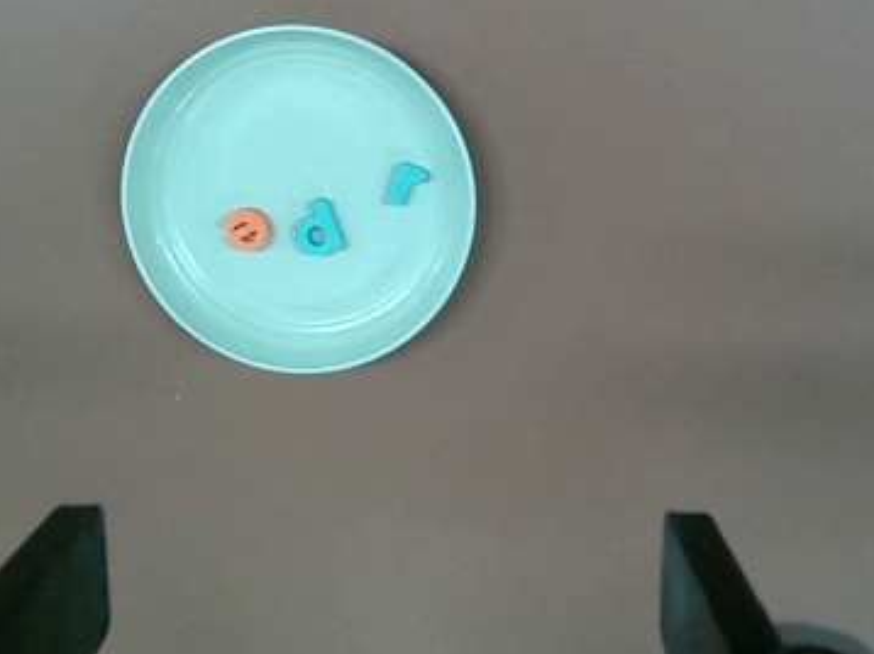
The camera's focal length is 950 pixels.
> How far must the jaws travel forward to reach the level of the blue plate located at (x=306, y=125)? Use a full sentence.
In the gripper's forward direction, the gap from the tips to the blue plate located at (x=306, y=125) measures 38.4 cm.
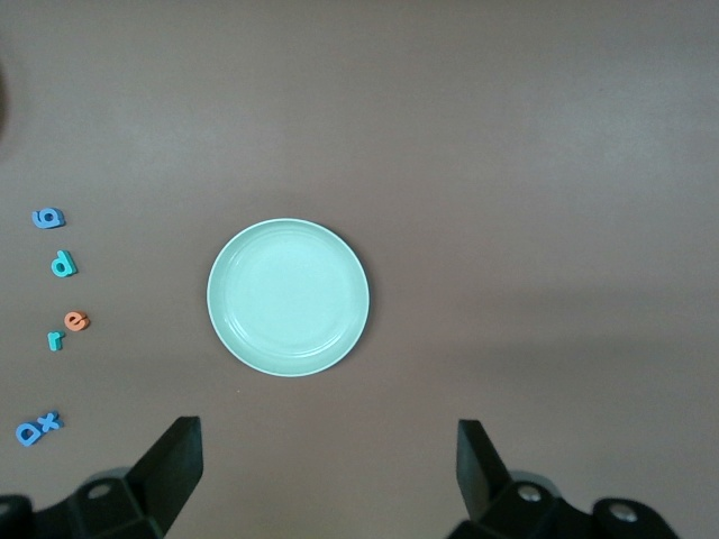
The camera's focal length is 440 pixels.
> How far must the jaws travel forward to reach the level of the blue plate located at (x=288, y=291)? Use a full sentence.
In the gripper's forward direction, the gap from the tips to the blue plate located at (x=288, y=291) measures 39.0 cm.
